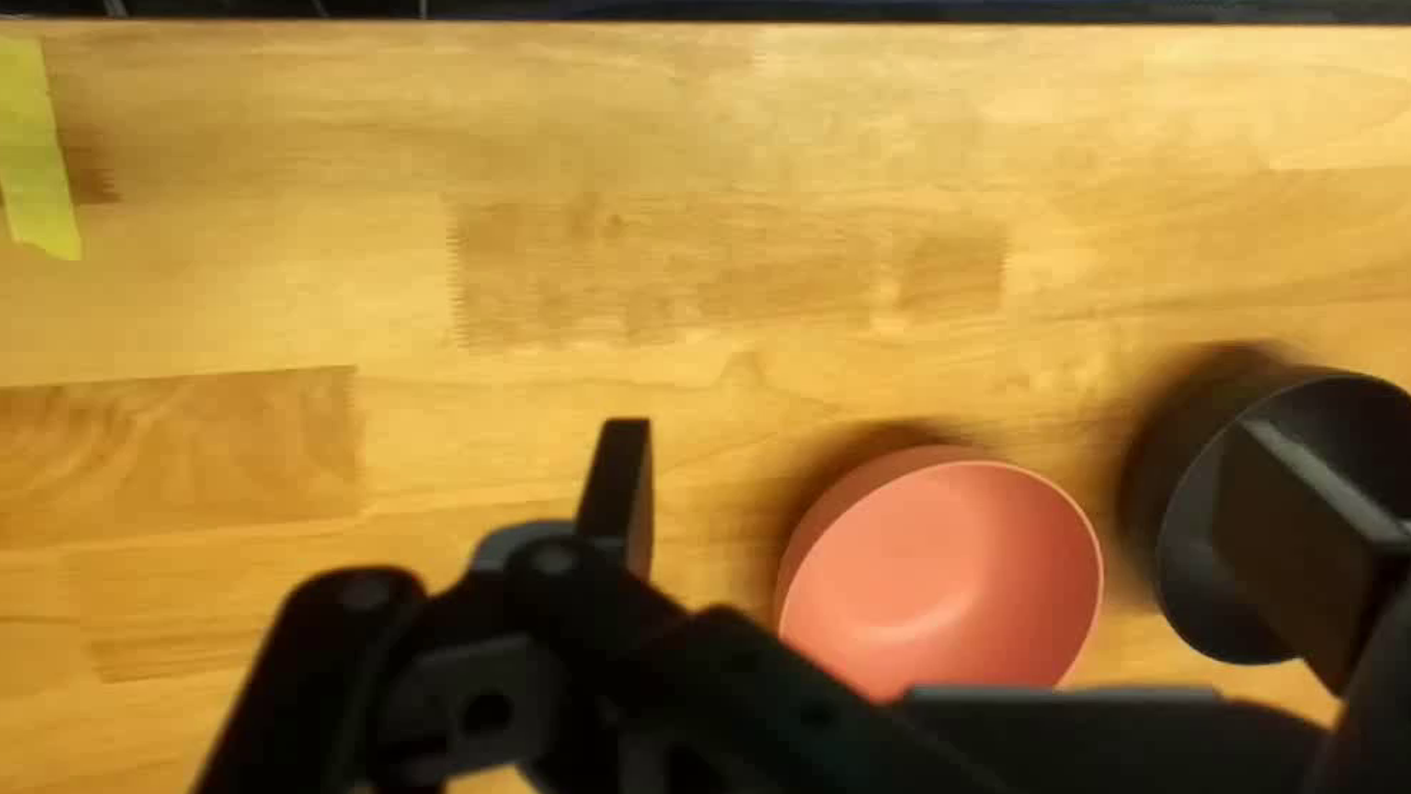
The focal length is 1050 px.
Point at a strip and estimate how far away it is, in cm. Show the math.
Position in the image: (29, 148)
Opposite edges: (2, 35), (48, 255)
Apparent size = sqrt((48 - 2)**2 + (255 - 35)**2) = 225 px
Actual size ~ 8.7 cm
Depth = focal length * actual size / apparent size = 1050 * 8.7 / 225 = 40.6 cm
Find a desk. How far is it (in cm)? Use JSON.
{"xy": [732, 128], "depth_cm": 48.0}
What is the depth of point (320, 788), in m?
0.082
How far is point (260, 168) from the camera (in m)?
0.442
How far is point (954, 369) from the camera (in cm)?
54.1
